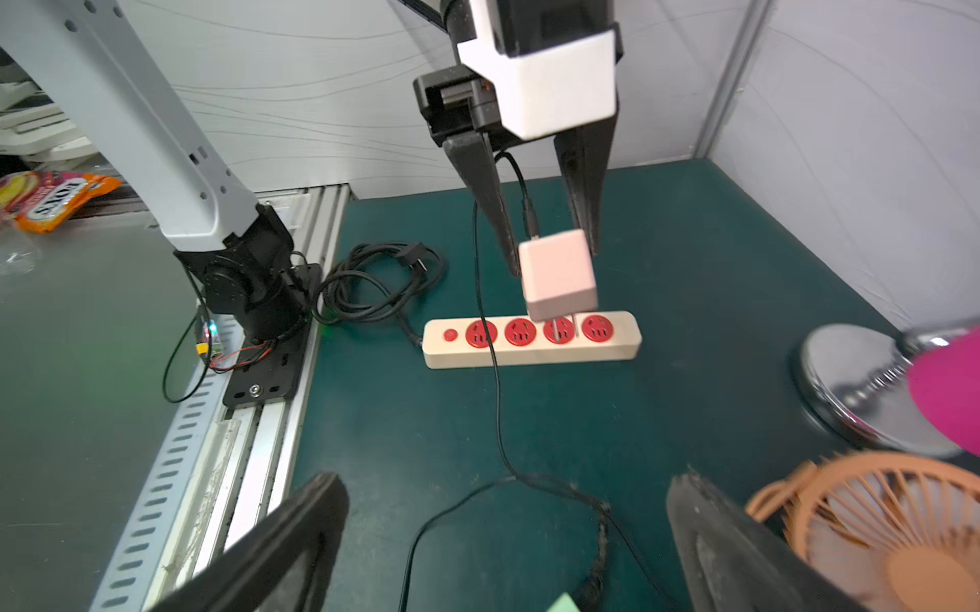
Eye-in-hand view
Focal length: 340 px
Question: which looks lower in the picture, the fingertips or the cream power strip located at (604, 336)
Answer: the fingertips

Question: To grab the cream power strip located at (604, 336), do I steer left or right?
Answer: right

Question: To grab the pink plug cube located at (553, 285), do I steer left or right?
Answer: right

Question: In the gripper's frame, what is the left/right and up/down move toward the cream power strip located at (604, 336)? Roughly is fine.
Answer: right: 0.12 metres; down: 0.13 metres

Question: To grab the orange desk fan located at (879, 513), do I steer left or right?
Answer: right

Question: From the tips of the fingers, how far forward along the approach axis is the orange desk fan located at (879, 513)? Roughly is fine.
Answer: 0.09 metres

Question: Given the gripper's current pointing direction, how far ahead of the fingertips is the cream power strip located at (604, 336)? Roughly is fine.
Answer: 0.28 metres

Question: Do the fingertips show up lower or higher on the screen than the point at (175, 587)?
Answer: higher

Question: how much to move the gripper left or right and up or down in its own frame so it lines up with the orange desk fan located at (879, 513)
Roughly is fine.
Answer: right: 0.25 metres; down: 0.14 metres

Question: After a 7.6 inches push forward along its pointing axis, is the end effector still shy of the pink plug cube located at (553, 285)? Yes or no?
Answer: no

